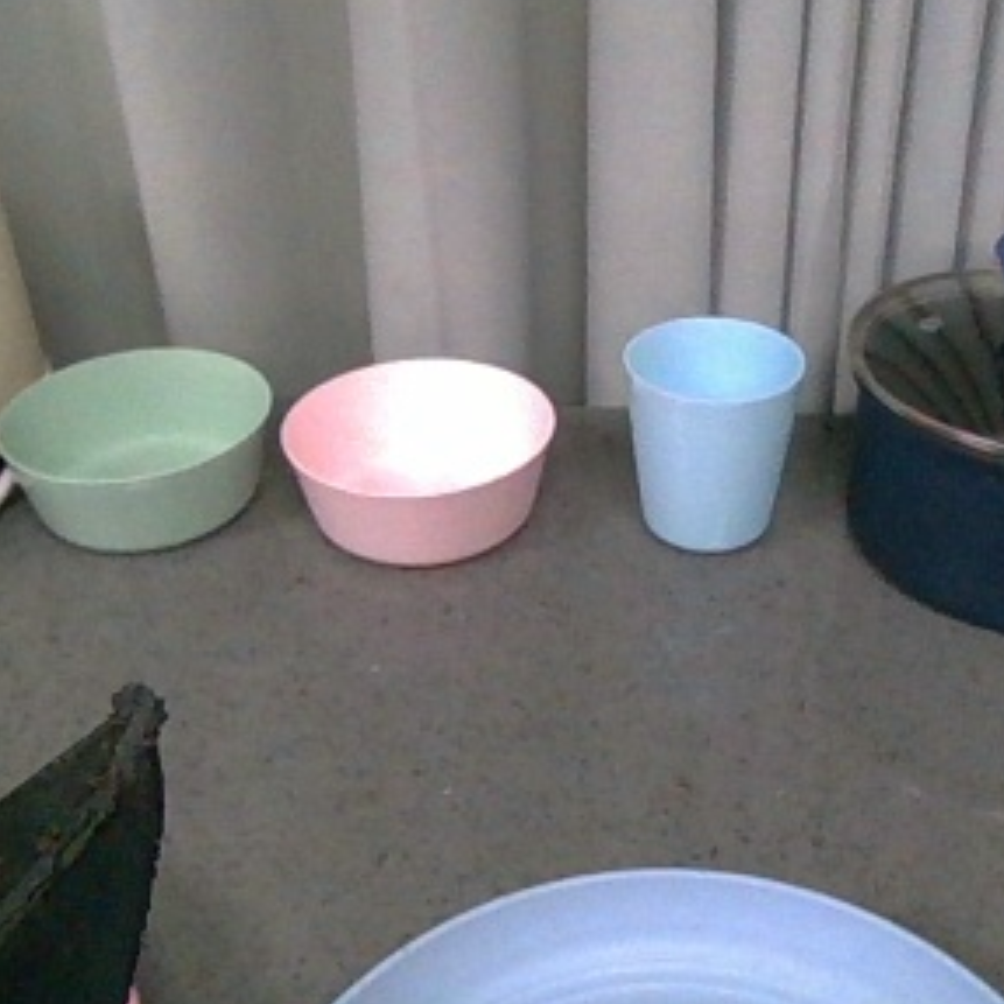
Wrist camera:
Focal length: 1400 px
1. How wide is the green bowl at (131,446), for grasping purposes? (Unit: cm)
approx. 10.9 cm
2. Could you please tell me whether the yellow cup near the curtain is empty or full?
The cup is light blue, and looks empty.
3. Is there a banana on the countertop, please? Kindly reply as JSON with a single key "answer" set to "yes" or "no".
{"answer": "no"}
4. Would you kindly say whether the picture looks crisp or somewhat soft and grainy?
Somewhat soft and grainy.
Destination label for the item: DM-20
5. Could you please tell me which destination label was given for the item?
DM-20
